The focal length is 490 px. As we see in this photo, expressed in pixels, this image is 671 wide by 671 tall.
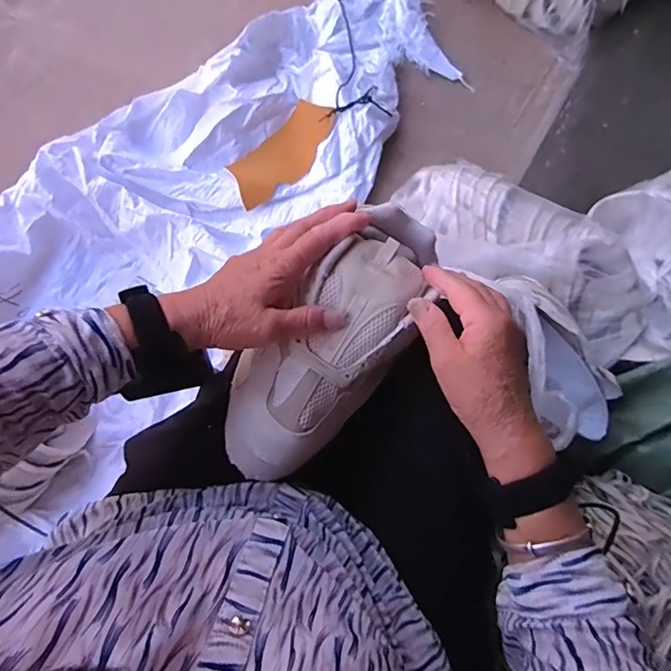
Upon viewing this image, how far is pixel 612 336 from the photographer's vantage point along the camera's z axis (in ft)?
2.440

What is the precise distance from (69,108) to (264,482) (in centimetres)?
92.2

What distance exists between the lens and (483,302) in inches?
13.90

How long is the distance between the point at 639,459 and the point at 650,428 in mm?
56

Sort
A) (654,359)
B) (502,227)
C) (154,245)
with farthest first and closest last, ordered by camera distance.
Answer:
(154,245) > (502,227) > (654,359)

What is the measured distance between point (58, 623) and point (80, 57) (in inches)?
43.84

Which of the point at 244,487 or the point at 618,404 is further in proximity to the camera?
the point at 618,404

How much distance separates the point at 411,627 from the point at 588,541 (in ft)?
0.520

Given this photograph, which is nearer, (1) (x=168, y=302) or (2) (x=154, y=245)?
(1) (x=168, y=302)

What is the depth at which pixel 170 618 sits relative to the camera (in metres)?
0.263

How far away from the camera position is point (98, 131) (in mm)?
886

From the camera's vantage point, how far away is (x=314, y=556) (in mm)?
350

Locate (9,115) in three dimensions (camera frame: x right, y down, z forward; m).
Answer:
(-0.627, -0.423, 0.937)

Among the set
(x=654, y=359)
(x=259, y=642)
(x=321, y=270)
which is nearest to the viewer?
(x=259, y=642)

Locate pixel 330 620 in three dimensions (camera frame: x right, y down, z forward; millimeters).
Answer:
(-3, 178, 305)

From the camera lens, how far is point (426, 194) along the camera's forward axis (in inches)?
32.52

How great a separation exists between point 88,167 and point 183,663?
2.708 ft

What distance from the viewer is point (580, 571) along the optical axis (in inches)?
11.90

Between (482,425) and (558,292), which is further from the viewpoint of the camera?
(558,292)

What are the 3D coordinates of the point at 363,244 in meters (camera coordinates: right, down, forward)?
(0.022, -0.071, 0.384)

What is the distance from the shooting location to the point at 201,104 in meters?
0.923

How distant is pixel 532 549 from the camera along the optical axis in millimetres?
314

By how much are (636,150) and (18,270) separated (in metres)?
1.184
